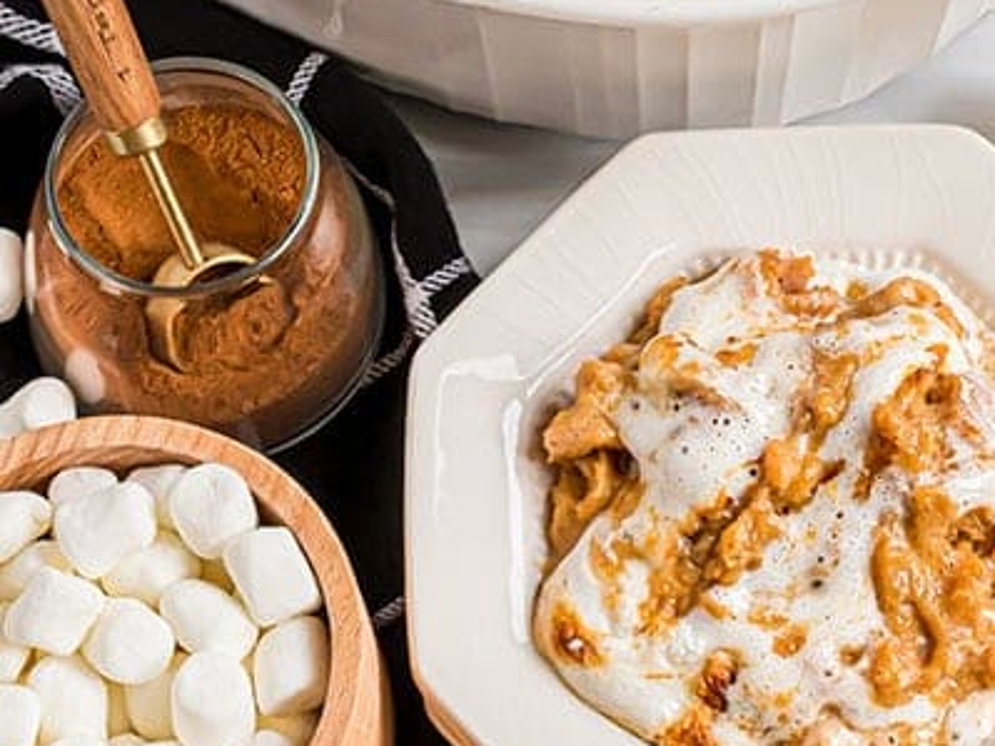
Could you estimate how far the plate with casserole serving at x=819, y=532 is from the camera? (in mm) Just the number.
761
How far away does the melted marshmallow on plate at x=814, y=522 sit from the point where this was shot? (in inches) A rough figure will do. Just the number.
30
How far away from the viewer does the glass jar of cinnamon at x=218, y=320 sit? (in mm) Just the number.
790
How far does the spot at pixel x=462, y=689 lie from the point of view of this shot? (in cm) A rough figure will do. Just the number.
75
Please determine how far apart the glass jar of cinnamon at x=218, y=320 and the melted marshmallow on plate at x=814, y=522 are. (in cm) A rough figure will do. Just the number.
12
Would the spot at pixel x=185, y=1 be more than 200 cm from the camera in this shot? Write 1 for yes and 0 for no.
0
